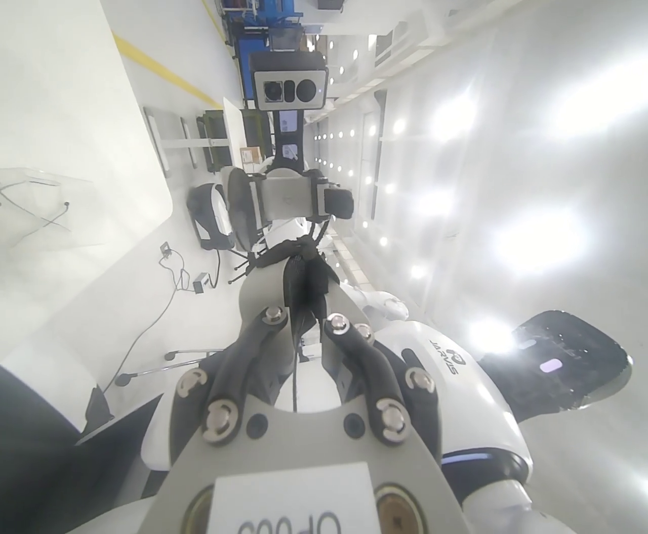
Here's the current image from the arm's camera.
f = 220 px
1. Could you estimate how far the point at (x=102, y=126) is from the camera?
Depth: 0.41 meters.
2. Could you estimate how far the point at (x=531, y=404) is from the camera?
Depth: 0.44 meters.
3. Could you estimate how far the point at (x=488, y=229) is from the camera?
Depth: 3.69 meters.
